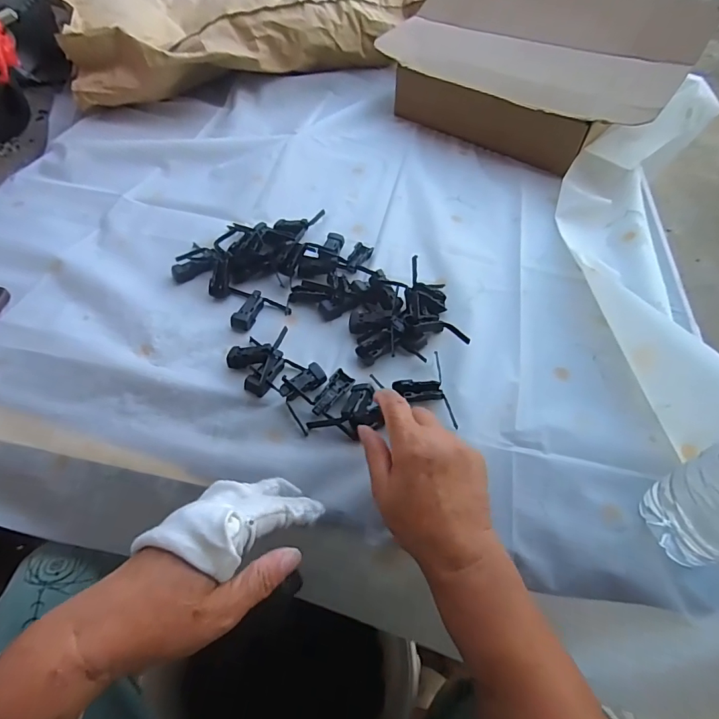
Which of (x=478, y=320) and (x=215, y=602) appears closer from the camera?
(x=215, y=602)

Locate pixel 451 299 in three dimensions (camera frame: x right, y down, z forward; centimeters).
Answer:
(10.3, -6.8, 47.9)

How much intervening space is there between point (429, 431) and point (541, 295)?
0.889 ft

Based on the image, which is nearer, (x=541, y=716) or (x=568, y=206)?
(x=541, y=716)

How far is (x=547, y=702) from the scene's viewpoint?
0.250 meters

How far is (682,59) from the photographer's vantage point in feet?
1.866

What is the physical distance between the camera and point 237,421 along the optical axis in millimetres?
396

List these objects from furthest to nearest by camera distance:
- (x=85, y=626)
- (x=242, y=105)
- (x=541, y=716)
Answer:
(x=242, y=105) → (x=541, y=716) → (x=85, y=626)

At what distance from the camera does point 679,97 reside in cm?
64.4

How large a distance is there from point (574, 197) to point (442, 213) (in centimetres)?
18.3

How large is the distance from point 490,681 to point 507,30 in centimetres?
83.8

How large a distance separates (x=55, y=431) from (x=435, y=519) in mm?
342

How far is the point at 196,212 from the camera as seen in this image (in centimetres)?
57.4

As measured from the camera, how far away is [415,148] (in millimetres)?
667

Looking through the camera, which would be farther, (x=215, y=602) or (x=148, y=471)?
(x=148, y=471)

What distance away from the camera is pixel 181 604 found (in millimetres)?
235

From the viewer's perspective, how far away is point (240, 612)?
253 mm

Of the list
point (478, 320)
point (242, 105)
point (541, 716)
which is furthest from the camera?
point (242, 105)

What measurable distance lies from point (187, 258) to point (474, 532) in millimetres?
426

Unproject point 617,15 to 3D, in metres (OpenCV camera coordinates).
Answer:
(0.376, -0.502, 0.615)

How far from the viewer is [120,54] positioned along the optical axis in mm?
656

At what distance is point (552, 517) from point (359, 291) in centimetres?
28.2

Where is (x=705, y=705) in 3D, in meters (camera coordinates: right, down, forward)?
(0.538, 0.537, 0.681)
